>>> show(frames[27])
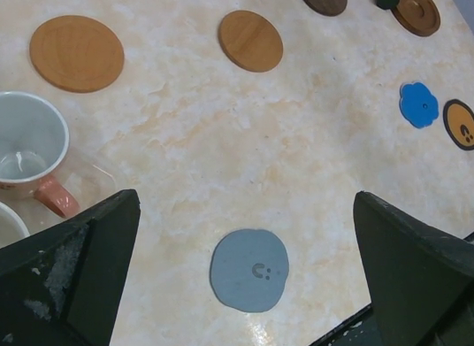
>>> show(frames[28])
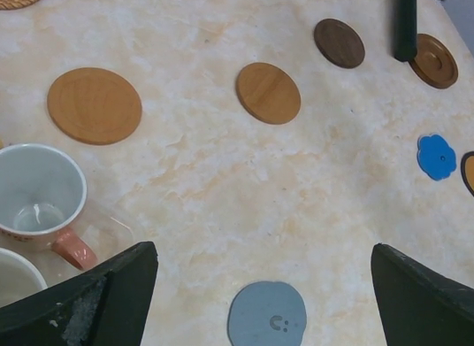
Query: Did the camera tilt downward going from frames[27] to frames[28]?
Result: no
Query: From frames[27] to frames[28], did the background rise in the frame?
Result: no
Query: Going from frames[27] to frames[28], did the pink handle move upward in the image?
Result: no
